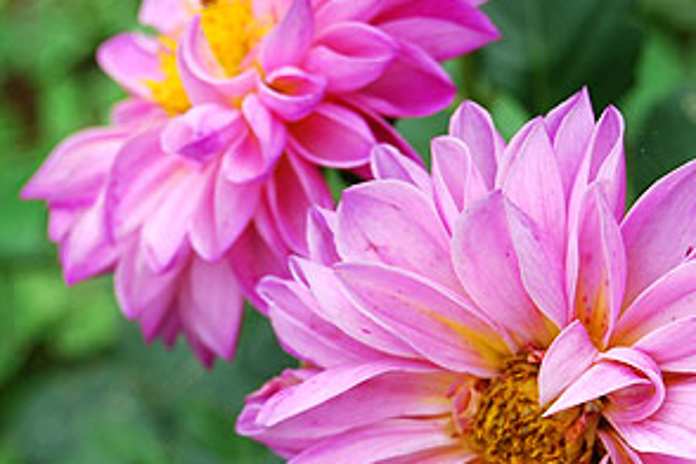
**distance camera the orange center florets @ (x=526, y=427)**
around 13.4 inches

